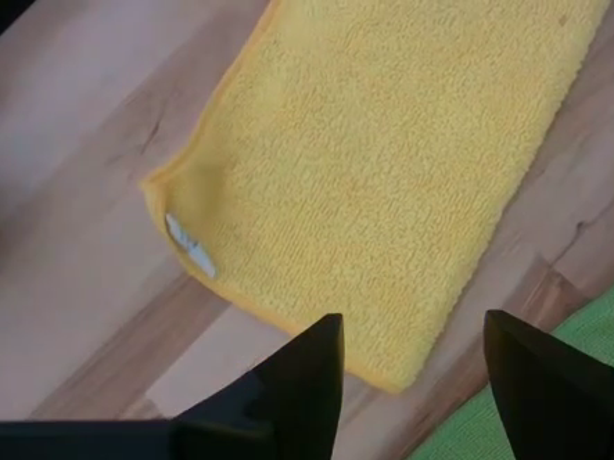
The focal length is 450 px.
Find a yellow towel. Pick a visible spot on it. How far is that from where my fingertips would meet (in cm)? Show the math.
Where the fingertips would meet: pixel (411, 332), depth ~ 11.0 cm
Yellow towel: pixel (380, 153), depth ~ 22.5 cm
Forward = object depth - fingertip depth = 22.5 - 11.0 = 11.5 cm
Right of the fingertips ~ -0.5 cm
Down from the fingertips ~ -7.0 cm
Distance = sqrt(forward**2 + right**2 + down**2) = sqrt(11.5**2 + (-0.5)**2 + (-7.0)**2) = 13.5 cm
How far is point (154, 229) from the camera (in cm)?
23.7
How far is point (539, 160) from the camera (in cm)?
21.8
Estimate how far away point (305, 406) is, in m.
0.069
